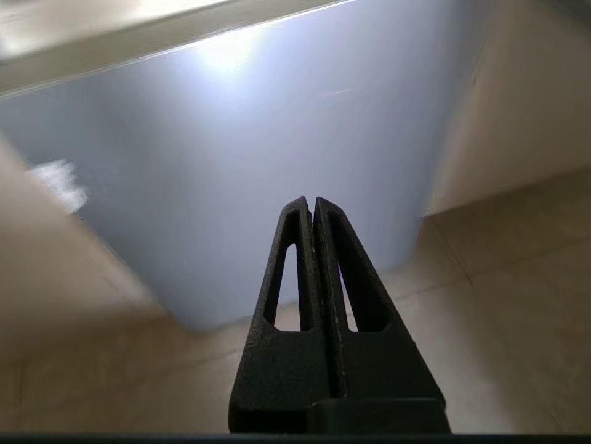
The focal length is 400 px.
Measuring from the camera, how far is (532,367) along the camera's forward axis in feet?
3.010

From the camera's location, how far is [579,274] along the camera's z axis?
1024mm

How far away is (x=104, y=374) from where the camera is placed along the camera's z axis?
0.989m

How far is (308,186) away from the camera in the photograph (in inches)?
25.82

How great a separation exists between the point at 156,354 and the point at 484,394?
2.589ft

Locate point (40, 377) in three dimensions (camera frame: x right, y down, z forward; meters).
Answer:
(-0.661, 0.402, 0.990)

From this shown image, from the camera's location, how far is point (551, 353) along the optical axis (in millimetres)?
929

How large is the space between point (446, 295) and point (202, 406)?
665 millimetres

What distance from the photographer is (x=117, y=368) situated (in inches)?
39.11

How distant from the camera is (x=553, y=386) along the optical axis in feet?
2.930

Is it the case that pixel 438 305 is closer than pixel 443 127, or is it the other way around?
pixel 443 127

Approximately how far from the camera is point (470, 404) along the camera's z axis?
2.912ft

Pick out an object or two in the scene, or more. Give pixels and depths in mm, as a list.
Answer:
- tiled floor (529, 296): 1005 mm

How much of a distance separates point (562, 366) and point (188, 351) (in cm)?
88.3

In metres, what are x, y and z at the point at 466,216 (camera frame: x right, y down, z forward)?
(0.485, -0.017, 1.144)

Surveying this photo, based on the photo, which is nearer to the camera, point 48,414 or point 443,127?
point 443,127

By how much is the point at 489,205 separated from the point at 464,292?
291 mm
